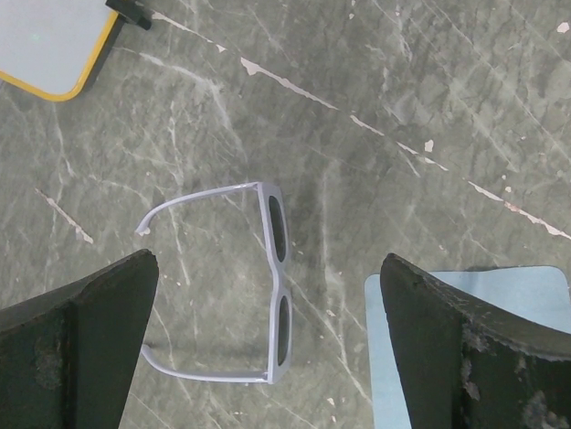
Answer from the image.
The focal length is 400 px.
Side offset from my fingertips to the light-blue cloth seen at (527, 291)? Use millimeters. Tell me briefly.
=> From here, 167 mm right.
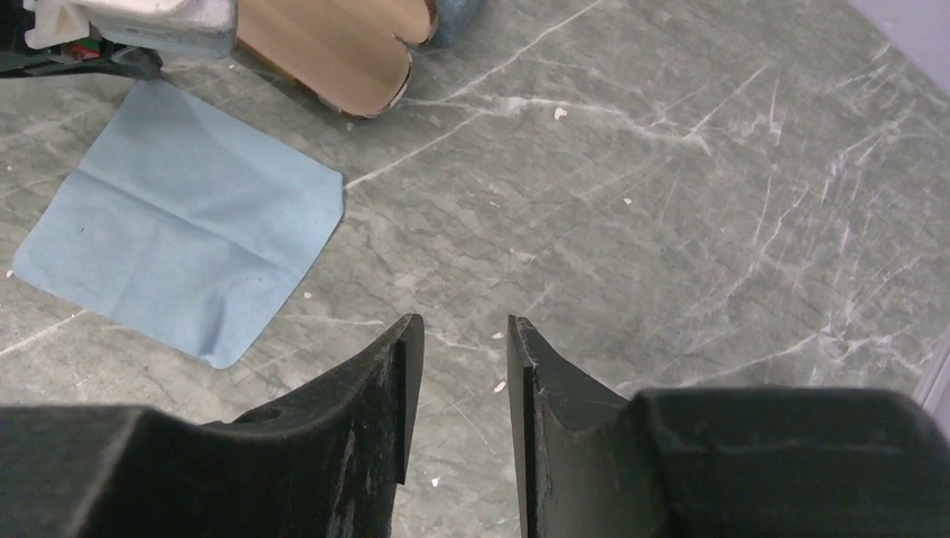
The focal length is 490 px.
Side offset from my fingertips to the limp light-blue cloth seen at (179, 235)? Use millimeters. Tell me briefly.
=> From here, 170 mm left.
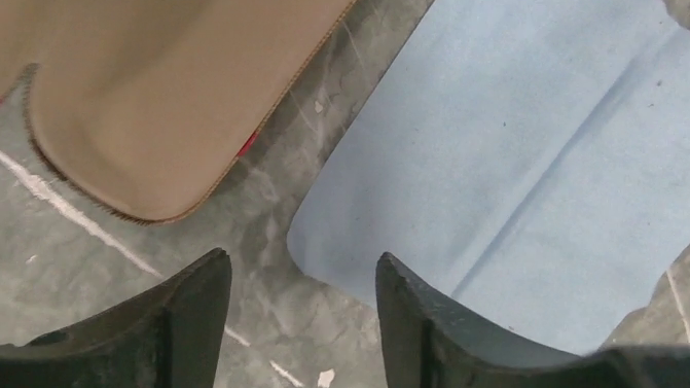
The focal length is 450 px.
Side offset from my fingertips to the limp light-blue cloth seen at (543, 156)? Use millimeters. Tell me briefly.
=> From here, 85 mm right.
